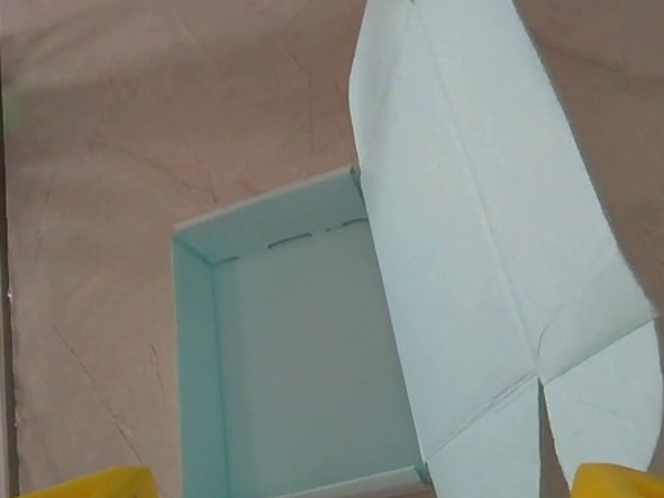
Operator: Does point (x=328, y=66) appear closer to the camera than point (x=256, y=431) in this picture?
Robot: no
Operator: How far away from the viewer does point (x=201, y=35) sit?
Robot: 44.7 cm, roughly.
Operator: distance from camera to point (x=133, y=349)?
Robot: Maybe 34.5 cm.
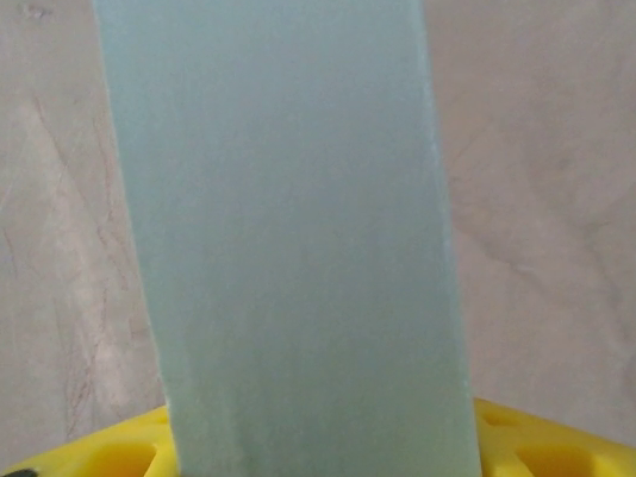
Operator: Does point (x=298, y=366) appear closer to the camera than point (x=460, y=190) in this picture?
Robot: yes
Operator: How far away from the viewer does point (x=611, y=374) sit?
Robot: 19.5 cm, roughly.
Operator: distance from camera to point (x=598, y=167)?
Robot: Maybe 18.9 cm.
